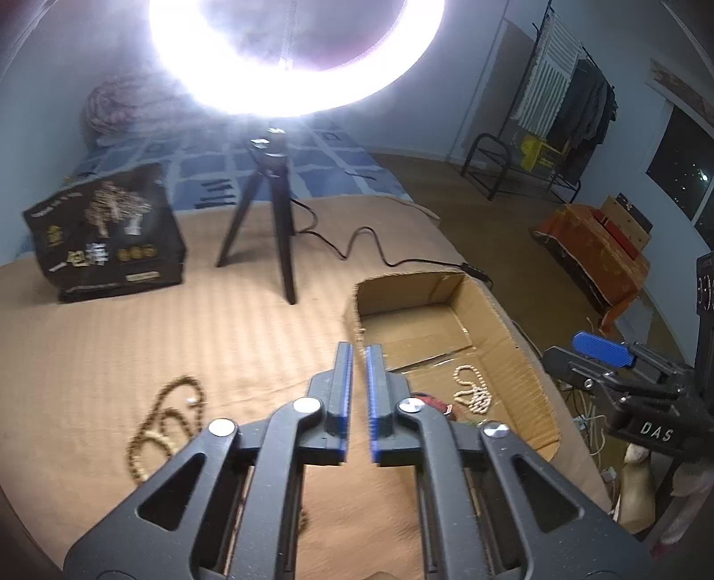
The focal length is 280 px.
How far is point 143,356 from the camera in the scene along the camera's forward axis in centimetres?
22.9

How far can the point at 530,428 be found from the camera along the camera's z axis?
23.8 centimetres

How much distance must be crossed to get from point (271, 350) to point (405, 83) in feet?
5.72

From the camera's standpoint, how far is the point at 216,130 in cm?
72.1

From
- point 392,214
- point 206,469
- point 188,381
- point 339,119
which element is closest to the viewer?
point 206,469

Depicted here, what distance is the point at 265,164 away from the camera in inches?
10.16

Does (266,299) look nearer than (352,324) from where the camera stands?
No

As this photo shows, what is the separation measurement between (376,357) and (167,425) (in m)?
0.24

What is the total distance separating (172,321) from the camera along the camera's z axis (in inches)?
10.64

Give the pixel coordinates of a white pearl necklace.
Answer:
(473, 393)

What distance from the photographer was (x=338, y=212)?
19.12 inches

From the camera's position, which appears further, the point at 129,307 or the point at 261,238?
the point at 261,238

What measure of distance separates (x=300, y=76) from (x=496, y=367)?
0.38 m

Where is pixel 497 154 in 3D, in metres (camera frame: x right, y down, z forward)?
(0.989, -0.899, 1.615)

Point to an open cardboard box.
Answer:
(496, 308)

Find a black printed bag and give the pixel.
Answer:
[112, 232]

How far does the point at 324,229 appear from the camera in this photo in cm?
44.2

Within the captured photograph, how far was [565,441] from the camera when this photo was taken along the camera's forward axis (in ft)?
0.84

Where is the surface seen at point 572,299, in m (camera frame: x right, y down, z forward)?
(1.078, 0.089, 1.069)

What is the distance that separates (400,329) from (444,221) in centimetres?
105.0

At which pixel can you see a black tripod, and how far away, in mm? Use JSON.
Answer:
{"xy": [282, 215], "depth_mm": 288}

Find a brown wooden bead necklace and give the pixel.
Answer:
(161, 418)
